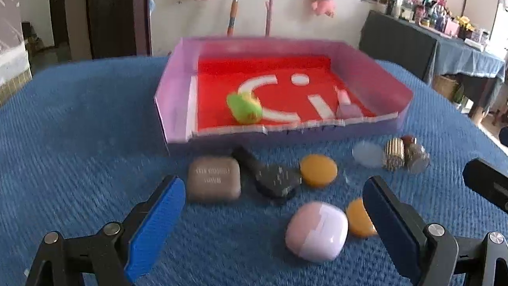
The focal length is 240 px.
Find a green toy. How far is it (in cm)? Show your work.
Position in the image: (245, 106)
Edges: (229, 109), (261, 108)
Apparent span = √((261 − 229)² + (109 − 108)²) = 32 px
True span ≈ 4.0 cm
Distance = focal length × true span ÷ apparent span = 240 × 4.0 ÷ 32 = 30.0 cm
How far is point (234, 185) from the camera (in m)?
0.206
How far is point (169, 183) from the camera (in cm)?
9.7
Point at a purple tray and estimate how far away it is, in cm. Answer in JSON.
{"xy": [375, 87], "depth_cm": 35.9}
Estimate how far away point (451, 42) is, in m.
1.111
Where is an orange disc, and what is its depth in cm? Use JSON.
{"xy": [360, 223], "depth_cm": 17.7}
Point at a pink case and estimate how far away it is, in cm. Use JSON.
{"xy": [316, 232], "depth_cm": 15.3}
